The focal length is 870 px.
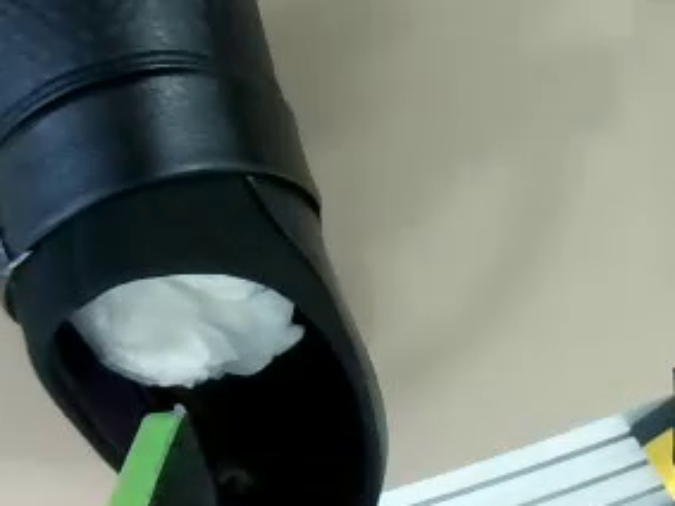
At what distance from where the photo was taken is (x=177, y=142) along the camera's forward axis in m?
0.166

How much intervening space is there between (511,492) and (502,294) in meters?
0.283

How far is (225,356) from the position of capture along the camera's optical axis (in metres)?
0.204

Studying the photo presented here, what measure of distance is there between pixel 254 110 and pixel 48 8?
48 millimetres

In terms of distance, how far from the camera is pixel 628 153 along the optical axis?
272 mm

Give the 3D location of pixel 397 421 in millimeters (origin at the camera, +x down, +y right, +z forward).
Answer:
(61, 21, 311)

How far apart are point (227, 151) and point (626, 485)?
0.467 meters

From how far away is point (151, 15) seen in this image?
168mm

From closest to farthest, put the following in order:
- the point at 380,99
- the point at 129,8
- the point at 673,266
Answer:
the point at 129,8 → the point at 380,99 → the point at 673,266

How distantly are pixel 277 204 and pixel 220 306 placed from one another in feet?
0.108

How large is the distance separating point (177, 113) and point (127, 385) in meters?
0.075

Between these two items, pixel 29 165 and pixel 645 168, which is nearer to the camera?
pixel 29 165

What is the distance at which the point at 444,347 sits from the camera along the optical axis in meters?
0.298

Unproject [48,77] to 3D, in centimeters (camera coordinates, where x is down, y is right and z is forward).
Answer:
(-3.4, -5.9, 16.6)

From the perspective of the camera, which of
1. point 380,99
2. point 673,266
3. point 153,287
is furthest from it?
point 673,266

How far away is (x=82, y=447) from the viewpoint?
0.982 feet

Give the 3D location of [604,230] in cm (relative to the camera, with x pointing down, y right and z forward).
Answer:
(-0.7, 9.0, 28.4)

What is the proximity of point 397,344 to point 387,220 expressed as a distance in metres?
0.048

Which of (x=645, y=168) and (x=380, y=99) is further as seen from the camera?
(x=645, y=168)

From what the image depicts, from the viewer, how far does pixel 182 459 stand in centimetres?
13.9

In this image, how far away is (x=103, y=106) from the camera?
165 millimetres

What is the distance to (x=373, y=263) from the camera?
27.8 centimetres

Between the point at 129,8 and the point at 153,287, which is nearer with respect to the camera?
the point at 129,8
